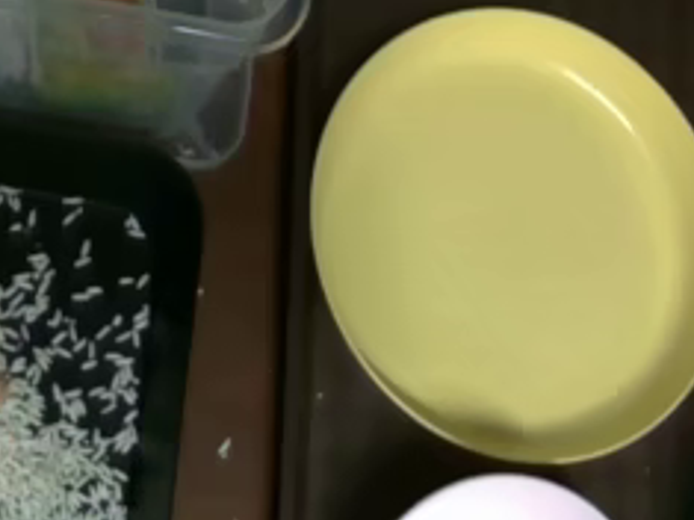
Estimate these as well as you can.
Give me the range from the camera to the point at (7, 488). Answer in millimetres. 317 mm.
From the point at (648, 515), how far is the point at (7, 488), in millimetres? 259 mm.
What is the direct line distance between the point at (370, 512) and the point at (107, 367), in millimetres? 114 mm.
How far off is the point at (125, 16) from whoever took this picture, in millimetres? 268 mm.
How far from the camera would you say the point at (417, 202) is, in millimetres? 398 mm.
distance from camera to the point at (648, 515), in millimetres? 404 mm.
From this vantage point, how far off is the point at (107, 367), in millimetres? 340 mm.
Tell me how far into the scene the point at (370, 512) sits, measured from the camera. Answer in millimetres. 363 mm.
